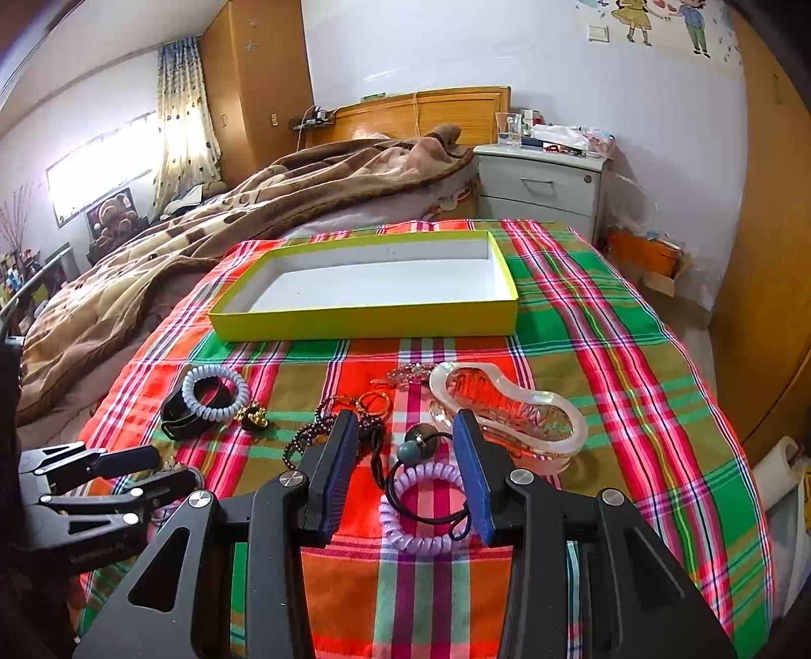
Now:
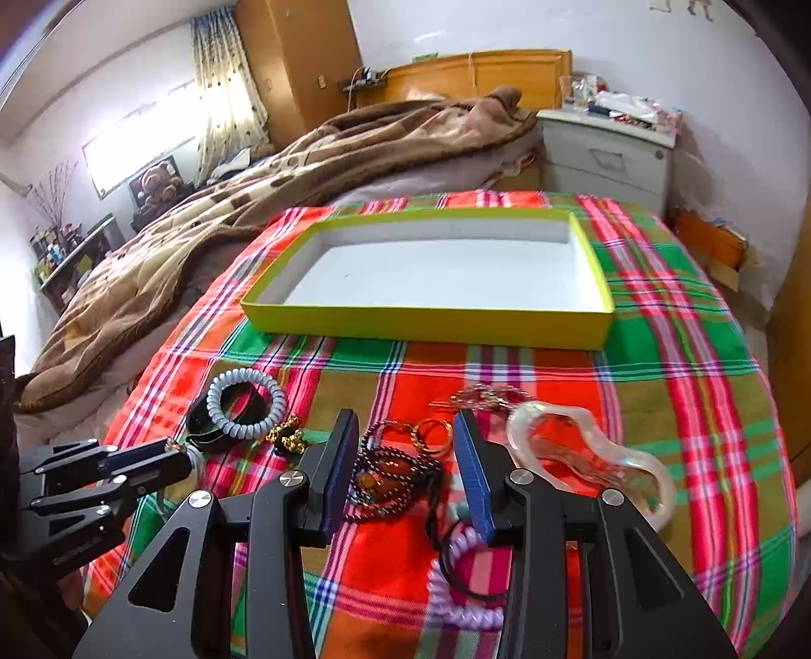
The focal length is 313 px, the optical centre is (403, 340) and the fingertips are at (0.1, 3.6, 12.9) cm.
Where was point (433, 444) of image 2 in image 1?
[374, 410]
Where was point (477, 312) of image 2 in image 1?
[407, 307]
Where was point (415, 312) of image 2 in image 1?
[357, 311]
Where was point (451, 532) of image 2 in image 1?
[395, 472]
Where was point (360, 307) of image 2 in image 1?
[313, 310]
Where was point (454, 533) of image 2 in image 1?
[397, 473]
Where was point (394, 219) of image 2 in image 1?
[338, 246]
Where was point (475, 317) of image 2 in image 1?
[406, 312]
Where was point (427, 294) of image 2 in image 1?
[367, 299]
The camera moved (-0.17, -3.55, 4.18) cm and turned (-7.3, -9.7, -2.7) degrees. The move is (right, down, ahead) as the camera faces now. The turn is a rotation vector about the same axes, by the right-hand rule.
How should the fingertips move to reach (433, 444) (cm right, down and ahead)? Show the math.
Match in image 1: (374, 410)
Lens distortion: small
Without the rotation = (374, 410) rotated by (7.3, 9.7, 2.7) degrees = (425, 369)
Disparity in y = 369 - 444 = -75 px
Pixels from centre = 369 - 340 = 29 px
Depth = (focal length · move down - pixels from centre · move ahead) / disparity = (313 · (-3.55) - 29 · 4.18) / (-75) = (-1111.15 - 121.22) / (-75) = -1232.37 / (-75) = 16.4 cm
Right of the camera ≈ 1.7 cm
Down from the camera ≈ 5.7 cm
Offset = (right, down, depth) - fingertips = (1.7, 5.7, 16.4) - (0.1, 3.6, 12.9) = (1.6, 2.1, 3.5) cm
Would closing now pinch that exact spot? no
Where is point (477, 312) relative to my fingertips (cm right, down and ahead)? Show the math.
Match in image 1: (407, 307)
Lens distortion: small
Without the rotation = (407, 307) rotated by (7.3, 9.7, 2.7) degrees = (464, 266)
Disparity in y = 266 - 312 = -46 px
Pixels from centre = 266 - 340 = -74 px
Depth = (focal length · move down - pixels from centre · move ahead) / disparity = (313 · (-3.55) - (-74) · 4.18) / (-46) = (-1111.15 - (-309.32)) / (-46) = -801.83 / (-46) = 17.4 cm
Right of the camera = (x - centre x) · depth / focal length = (477 - 403) · 17.4 / 313 = 4.1 cm
Down from the camera = (y - centre y) · depth / focal length = (312 - 340) · 17.4 / 313 = -1.6 cm
Offset = (right, down, depth) - fingertips = (4.1, -1.6, 17.4) - (0.1, 3.6, 12.9) = (4.0, -5.2, 4.5) cm
Would closing now pinch that exact spot? no
